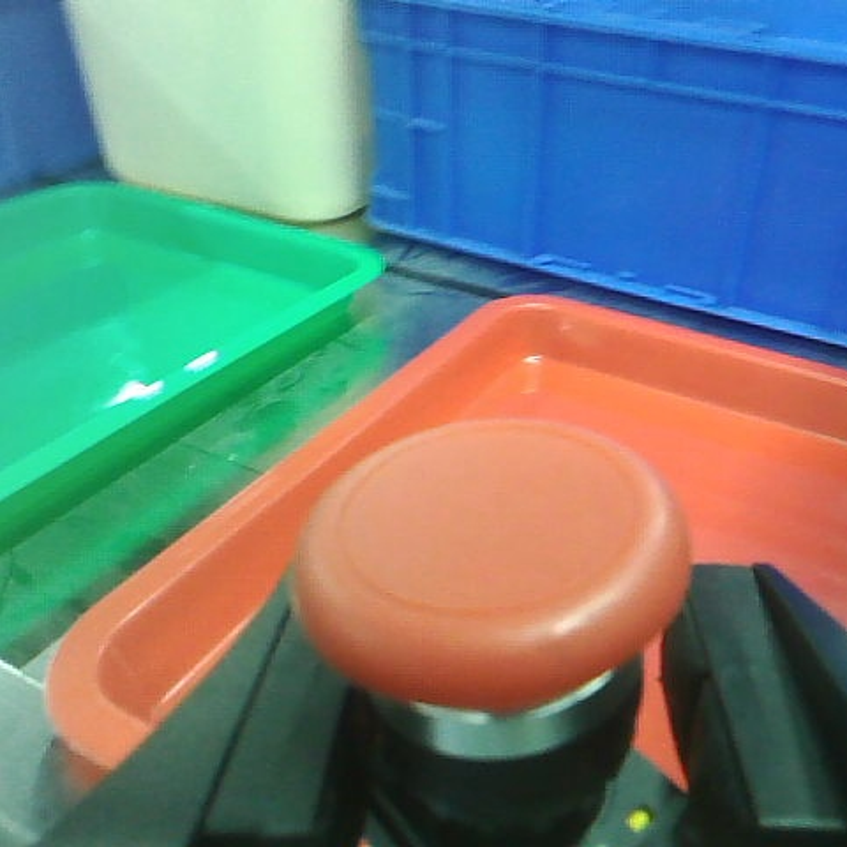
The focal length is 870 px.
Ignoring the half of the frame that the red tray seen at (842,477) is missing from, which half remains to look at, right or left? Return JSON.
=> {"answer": "right"}
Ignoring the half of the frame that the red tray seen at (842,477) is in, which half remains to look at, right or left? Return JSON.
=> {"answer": "left"}
